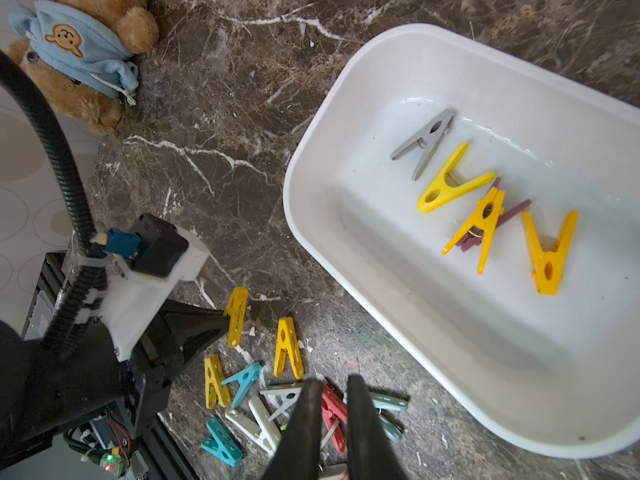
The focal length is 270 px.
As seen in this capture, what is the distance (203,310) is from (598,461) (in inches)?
12.71

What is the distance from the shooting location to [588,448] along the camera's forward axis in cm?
12.4

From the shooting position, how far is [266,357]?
29.9 centimetres

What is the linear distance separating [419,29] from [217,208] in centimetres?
27.5

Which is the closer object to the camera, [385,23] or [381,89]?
[381,89]

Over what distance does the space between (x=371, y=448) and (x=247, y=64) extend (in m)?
0.38

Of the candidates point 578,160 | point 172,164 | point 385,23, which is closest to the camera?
point 578,160

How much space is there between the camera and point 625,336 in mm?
152

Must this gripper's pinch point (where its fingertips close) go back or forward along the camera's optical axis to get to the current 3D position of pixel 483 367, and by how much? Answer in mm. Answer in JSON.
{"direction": "forward", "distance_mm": 95}

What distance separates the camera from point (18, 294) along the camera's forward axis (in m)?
0.56

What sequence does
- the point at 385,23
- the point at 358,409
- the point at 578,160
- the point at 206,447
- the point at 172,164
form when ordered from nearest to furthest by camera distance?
the point at 358,409 < the point at 578,160 < the point at 385,23 < the point at 206,447 < the point at 172,164

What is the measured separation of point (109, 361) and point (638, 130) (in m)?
0.34

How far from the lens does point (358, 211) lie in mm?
252

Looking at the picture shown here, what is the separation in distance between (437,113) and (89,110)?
50.3cm

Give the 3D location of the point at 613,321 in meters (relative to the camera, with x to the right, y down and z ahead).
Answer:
(0.189, 0.049, 0.163)

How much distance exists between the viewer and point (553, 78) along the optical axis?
5.38 inches

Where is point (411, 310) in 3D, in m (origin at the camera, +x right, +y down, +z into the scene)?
(0.073, 0.052, 0.211)

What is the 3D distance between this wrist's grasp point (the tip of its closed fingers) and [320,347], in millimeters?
179

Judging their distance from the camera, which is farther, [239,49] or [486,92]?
[239,49]

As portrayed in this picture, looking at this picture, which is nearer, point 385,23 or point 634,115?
point 634,115

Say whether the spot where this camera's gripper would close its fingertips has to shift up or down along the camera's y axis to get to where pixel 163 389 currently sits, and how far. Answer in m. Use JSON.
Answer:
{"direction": "down", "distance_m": 0.052}

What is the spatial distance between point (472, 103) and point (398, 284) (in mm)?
143

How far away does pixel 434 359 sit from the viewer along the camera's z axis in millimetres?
162

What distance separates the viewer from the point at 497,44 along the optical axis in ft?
0.68

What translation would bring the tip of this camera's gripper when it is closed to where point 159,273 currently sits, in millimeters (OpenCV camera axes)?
(-115, -29, 95)

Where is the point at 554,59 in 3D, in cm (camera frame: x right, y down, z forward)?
(17.3, -12.4, 18.8)

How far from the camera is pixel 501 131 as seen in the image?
195 millimetres
